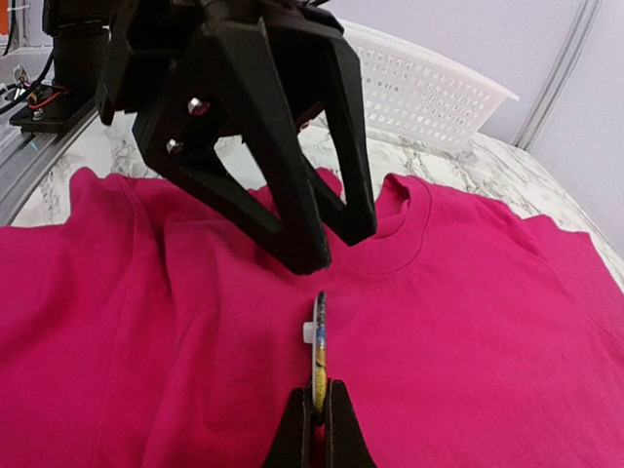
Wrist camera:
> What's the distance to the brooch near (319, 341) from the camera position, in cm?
9.3cm from the camera.
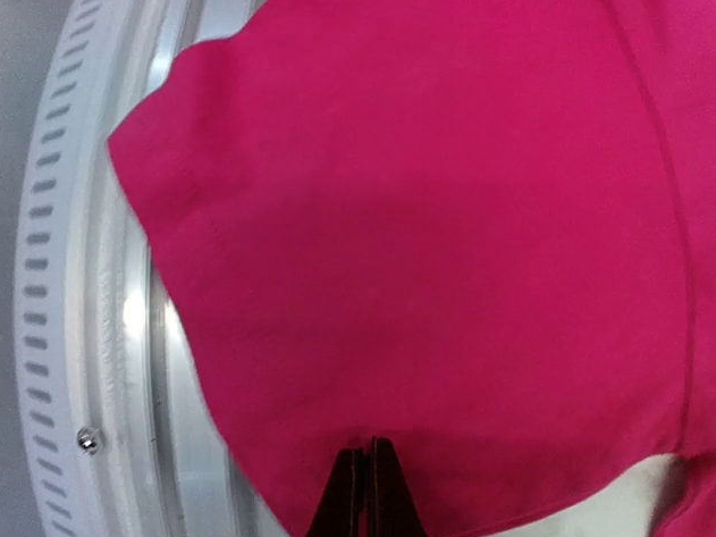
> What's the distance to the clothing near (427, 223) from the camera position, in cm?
9.9cm from the camera.
